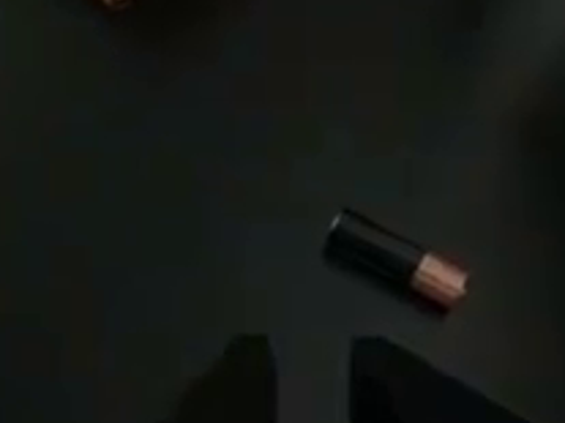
What's the range from the camera to the surface at <47, 236>?
0.311 metres.
Compute the depth of the surface at <45, 399> in camera coordinates.
0.284 metres.
How long would a straight line from the surface at <451, 91> to the surface at <176, 345> be?
0.149 metres.
Are the camera and the surface at <176, 345> more than 0.1 metres apart? Write 1 for yes and 0 for no.
1
Taking depth into account, what's the distance between the surface at <45, 399> and the surface at <225, 178>?
0.102 metres.
what is distance of the surface at <287, 159> to the camera
0.334 metres.
